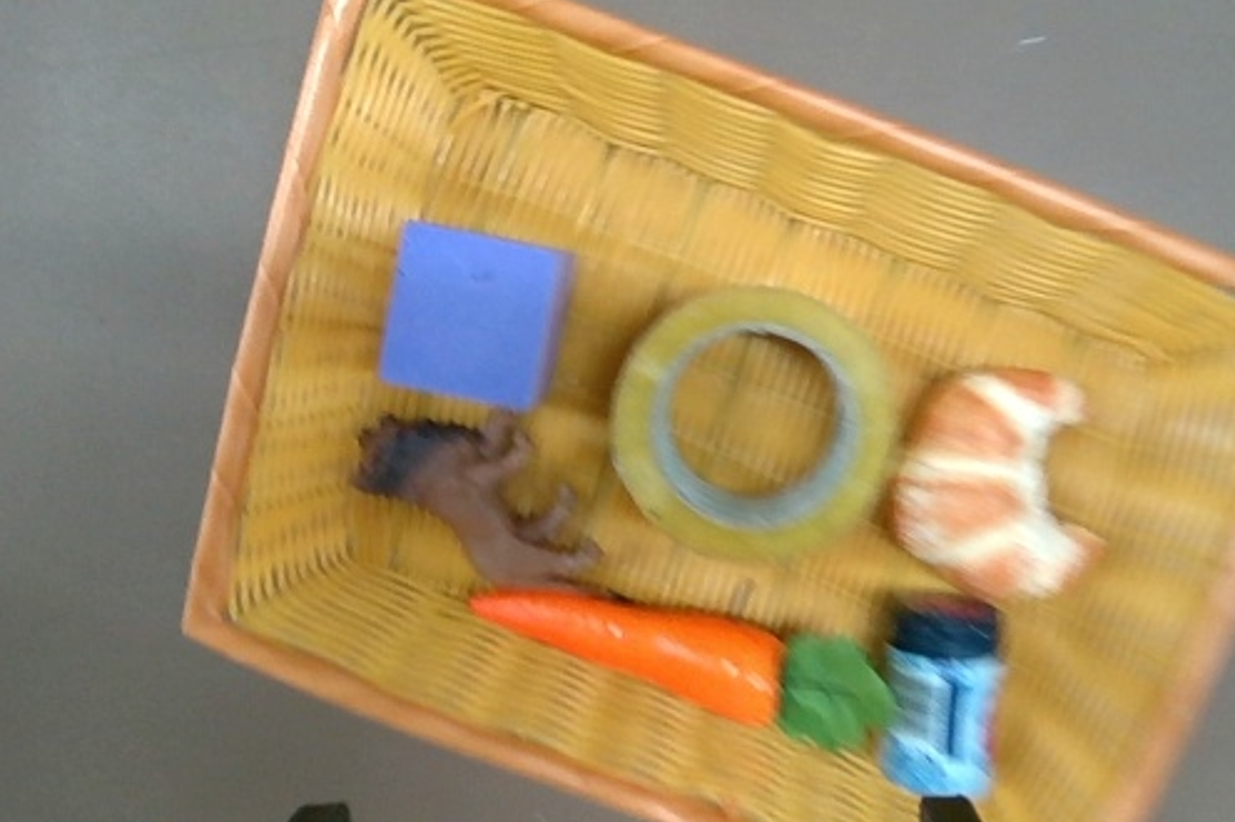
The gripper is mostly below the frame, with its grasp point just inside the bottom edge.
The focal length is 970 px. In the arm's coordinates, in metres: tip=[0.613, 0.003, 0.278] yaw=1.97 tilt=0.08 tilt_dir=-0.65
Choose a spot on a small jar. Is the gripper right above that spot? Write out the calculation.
Small jar: pixel (942, 663)
Going straight down, the gripper lands at: (709, 522)
Error right in the image ≈ 0.095 m
Error up in the image ≈ -0.060 m
Image right, in the arm's axes = (cos(yaw), sin(yaw)) = (cos(1.97), sin(1.97)) = (-0.389, 0.921)
Image up, in the arm's axes = (-sin(yaw), cos(yaw)) = (-0.921, -0.389)
Move = error right × image right + error up × image up = 0.095 × (-0.389, 0.921) + (-0.060) × (-0.921, -0.389) = (0.018, 0.111) m
New position = tip + move = (0.613, 0.003) + (0.018, 0.111) = (0.631, 0.114) m
Distance to move = √(0.018² + 0.111²) = 0.112 m
Lined up (within 0.02 m)? 0.112 ≥ 0.02, so no
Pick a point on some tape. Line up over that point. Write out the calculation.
Tape: pixel (723, 521)
Going straight down, the gripper lands at: (709, 522)
Error right in the image ≈ 0.006 m
Error up in the image ≈ 0.001 m
Image right, in the arm's axes = (cos(yaw), sin(yaw)) = (cos(1.97), sin(1.97)) = (-0.389, 0.921)
Image up, in the arm's axes = (-sin(yaw), cos(yaw)) = (-0.921, -0.389)
Move = error right × image right + error up × image up = 0.006 × (-0.389, 0.921) + 0.001 × (-0.921, -0.389) = (-0.003, 0.005) m
New position = tip + move = (0.613, 0.003) + (-0.003, 0.005) = (0.610, 0.008) m
Distance to move = √((-0.003)² + 0.005²) = 0.006 m
Already lined up (within 0.02 m)? 0.006 < 0.02, so yes
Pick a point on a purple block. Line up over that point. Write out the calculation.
Purple block: pixel (479, 302)
Going straight down, the gripper lands at: (709, 522)
Error right in the image ≈ -0.084 m
Error up in the image ≈ 0.089 m
Image right, in the arm's axes = (cos(yaw), sin(yaw)) = (cos(1.97), sin(1.97)) = (-0.389, 0.921)
Image up, in the arm's axes = (-sin(yaw), cos(yaw)) = (-0.921, -0.389)
Move = error right × image right + error up × image up = -0.084 × (-0.389, 0.921) + 0.089 × (-0.921, -0.389) = (-0.049, -0.112) m
New position = tip + move = (0.613, 0.003) + (-0.049, -0.112) = (0.564, -0.109) m
Distance to move = √((-0.049)² + (-0.112)²) = 0.122 m
Already lined up (within 0.02 m)? 0.122 ≥ 0.02, so no
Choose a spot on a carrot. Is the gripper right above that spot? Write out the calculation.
Carrot: pixel (710, 658)
Going straight down, the gripper lands at: (709, 522)
Error right in the image ≈ 0.000 m
Error up in the image ≈ -0.063 m
Image right, in the arm's axes = (cos(yaw), sin(yaw)) = (cos(1.97), sin(1.97)) = (-0.389, 0.921)
Image up, in the arm's axes = (-sin(yaw), cos(yaw)) = (-0.921, -0.389)
Move = error right × image right + error up × image up = 0.000 × (-0.389, 0.921) + (-0.063) × (-0.921, -0.389) = (0.058, 0.025) m
New position = tip + move = (0.613, 0.003) + (0.058, 0.025) = (0.671, 0.028) m
Distance to move = √(0.058² + 0.025²) = 0.063 m
Lined up (within 0.02 m)? 0.063 ≥ 0.02, so no
